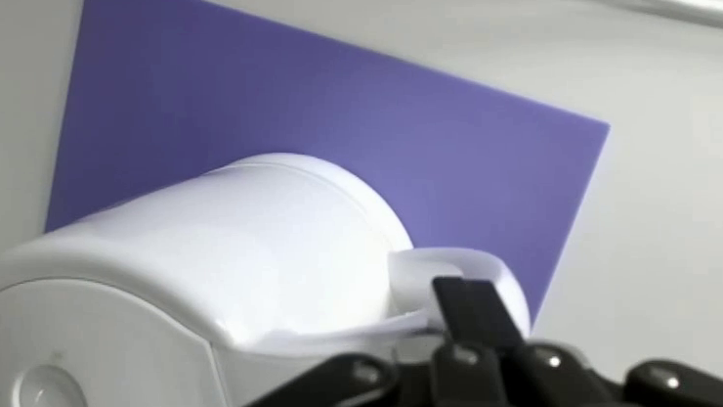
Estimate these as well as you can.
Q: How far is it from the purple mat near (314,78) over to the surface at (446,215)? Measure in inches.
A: Around 4 in, point to point.
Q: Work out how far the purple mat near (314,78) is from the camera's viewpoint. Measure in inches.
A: Maybe 14 in.
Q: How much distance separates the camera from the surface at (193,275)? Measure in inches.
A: It's 7 in away.
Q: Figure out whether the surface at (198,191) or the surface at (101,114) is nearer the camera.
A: Pretty sure it's the surface at (198,191).
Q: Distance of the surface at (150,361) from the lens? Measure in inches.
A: Roughly 7 in from the viewpoint.
